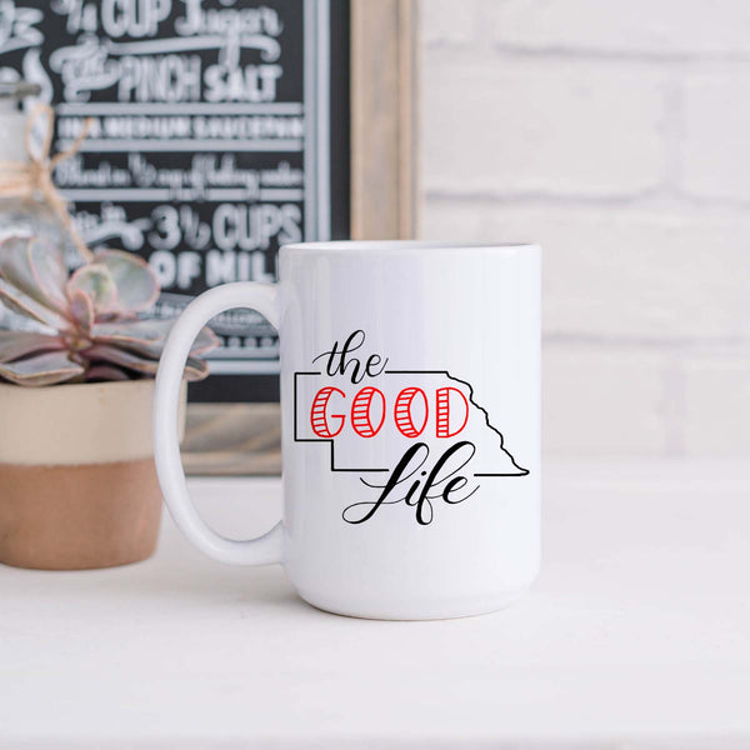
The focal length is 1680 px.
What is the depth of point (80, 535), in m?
0.58
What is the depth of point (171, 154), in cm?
73.3
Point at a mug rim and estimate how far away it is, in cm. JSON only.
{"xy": [401, 245], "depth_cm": 56.8}
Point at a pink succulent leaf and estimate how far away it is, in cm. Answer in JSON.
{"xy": [148, 336], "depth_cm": 59.2}
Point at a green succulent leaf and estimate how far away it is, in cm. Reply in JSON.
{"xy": [130, 280], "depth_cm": 62.2}
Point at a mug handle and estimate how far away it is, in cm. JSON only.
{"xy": [169, 424], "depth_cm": 54.1}
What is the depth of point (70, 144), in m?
0.73
